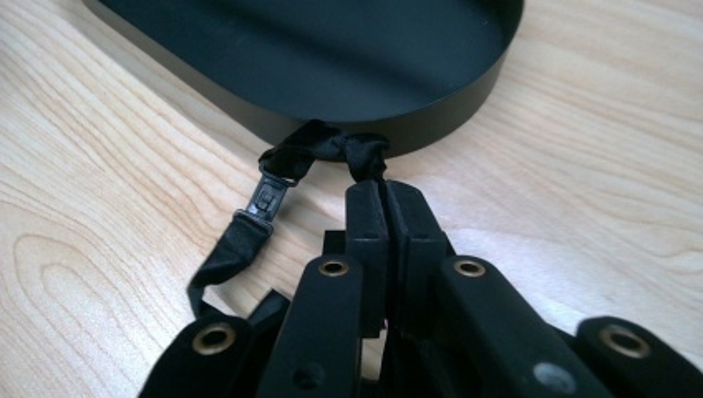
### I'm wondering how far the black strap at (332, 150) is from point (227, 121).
7.9 cm.

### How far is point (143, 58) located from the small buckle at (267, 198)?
13.5 cm.

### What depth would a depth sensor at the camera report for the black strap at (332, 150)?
12.3 cm.

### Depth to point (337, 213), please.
15.1 cm.

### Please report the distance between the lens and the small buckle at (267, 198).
13.2 cm.

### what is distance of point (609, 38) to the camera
18.1 cm.

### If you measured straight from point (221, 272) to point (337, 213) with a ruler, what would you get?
5.1 cm.

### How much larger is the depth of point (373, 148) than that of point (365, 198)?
2.1 cm.

